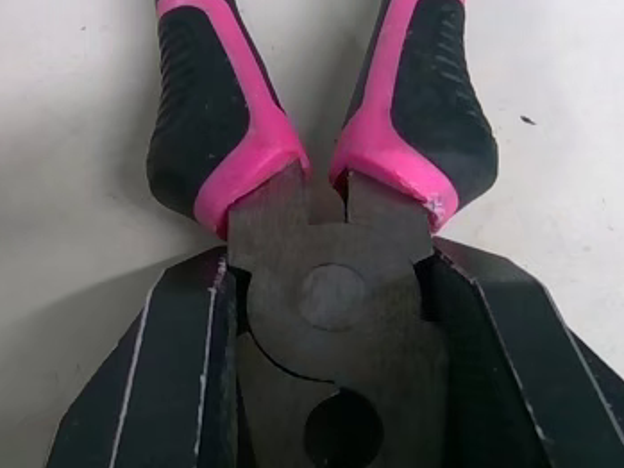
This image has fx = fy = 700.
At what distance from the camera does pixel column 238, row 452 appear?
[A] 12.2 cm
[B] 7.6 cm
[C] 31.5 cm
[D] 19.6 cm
B

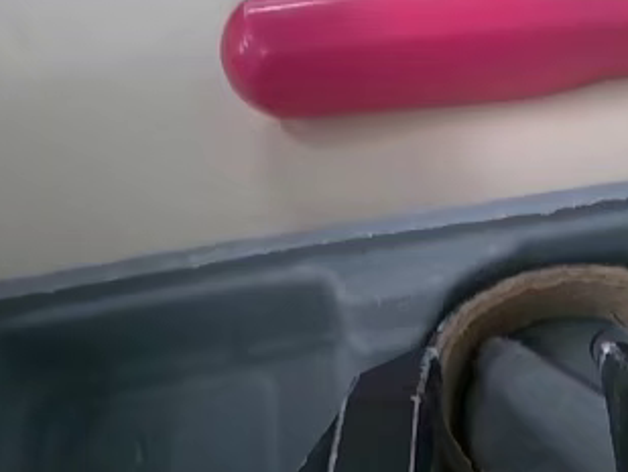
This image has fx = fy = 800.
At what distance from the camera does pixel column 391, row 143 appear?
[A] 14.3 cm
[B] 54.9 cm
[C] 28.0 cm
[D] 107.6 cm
A

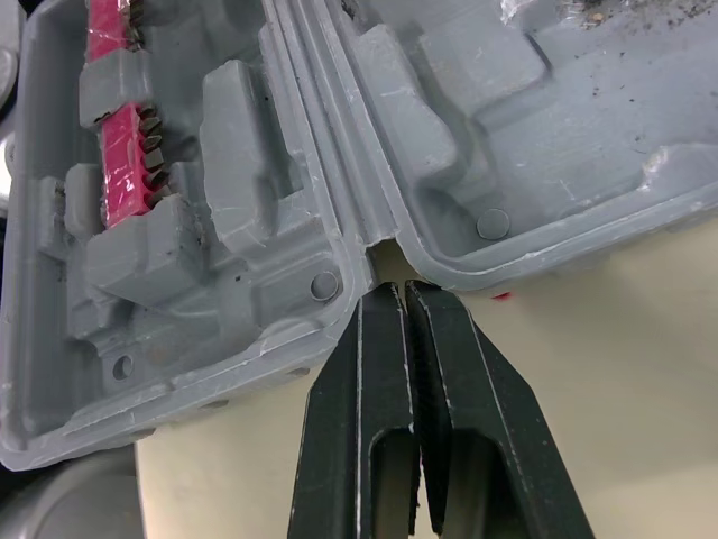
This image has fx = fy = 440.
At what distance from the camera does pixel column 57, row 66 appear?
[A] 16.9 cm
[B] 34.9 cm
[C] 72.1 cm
A

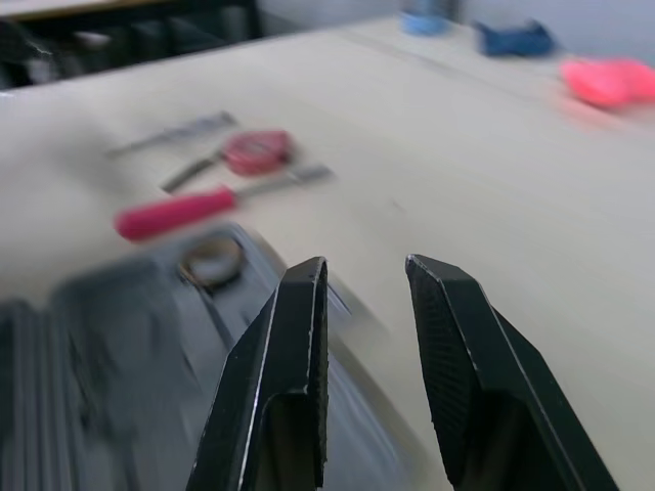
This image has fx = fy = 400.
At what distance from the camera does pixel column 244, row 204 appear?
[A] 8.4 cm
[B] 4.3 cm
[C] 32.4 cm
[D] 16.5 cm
C

